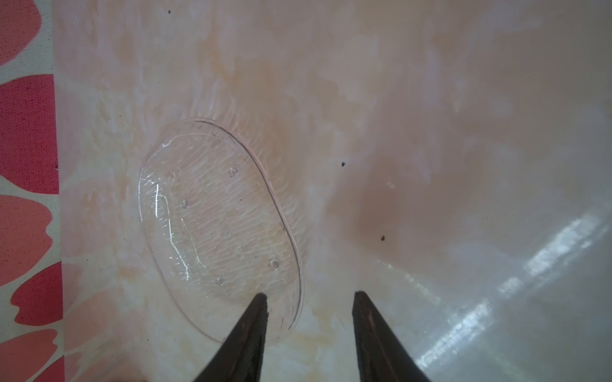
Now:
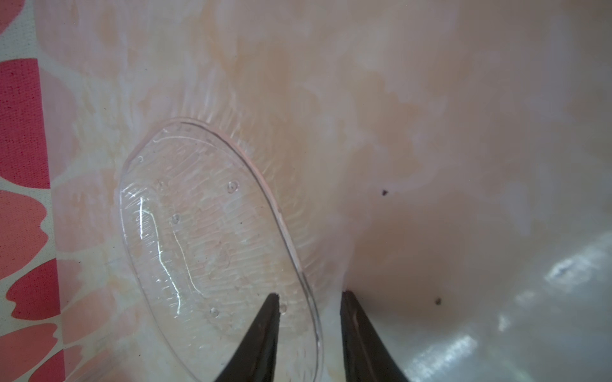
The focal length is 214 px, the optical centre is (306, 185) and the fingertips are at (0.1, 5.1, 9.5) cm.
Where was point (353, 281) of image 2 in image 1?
[325, 233]
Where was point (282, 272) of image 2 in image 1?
[274, 236]
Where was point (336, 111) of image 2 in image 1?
[309, 109]
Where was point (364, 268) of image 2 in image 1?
[333, 223]
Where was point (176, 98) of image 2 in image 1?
[185, 104]
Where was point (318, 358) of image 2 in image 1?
[301, 297]
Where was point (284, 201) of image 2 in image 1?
[274, 179]
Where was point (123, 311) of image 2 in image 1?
[133, 300]
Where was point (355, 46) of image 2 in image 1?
[319, 64]
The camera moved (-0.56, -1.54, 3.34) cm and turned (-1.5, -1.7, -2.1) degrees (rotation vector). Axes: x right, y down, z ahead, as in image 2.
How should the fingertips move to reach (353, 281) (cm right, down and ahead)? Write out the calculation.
In image 1: (325, 233)
Lens distortion: small
Without the rotation = (325, 233) rotated by (1.5, 1.7, 2.1) degrees = (330, 228)
Parallax in y = 228 - 281 = -53 px
Pixels from centre = 228 - 185 = 43 px
Depth = (focal length * move down - pixels from centre * move ahead) / parallax = (214 * (-1.54) - 43 * 3.34) / (-53) = (-329.56 - 143.62) / (-53) = -473.18 / (-53) = 8.9 cm
Right of the camera: about 1.9 cm
Down from the camera: about 3.7 cm
From the fingertips = (right, down, depth) - fingertips = (1.9, 3.7, 8.9) - (0.1, 5.1, 9.5) = (1.8, -1.4, -0.6) cm
Would closing now pinch that exact spot? maybe
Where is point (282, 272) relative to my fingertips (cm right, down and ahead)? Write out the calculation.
In image 1: (274, 236)
Lens distortion: small
Without the rotation = (274, 236) rotated by (1.5, 1.7, 2.1) degrees = (279, 229)
Parallax in y = 229 - 272 = -43 px
Pixels from centre = 229 - 185 = 44 px
Depth = (focal length * move down - pixels from centre * move ahead) / parallax = (214 * (-1.54) - 44 * 3.34) / (-43) = (-329.56 - 146.96) / (-43) = -476.52 / (-43) = 11.1 cm
Right of the camera: about -1.3 cm
Down from the camera: about 4.2 cm
From the fingertips = (right, down, depth) - fingertips = (-1.3, 4.2, 11.1) - (0.1, 5.1, 9.5) = (-1.4, -0.9, 1.6) cm
Would closing now pinch that exact spot? no
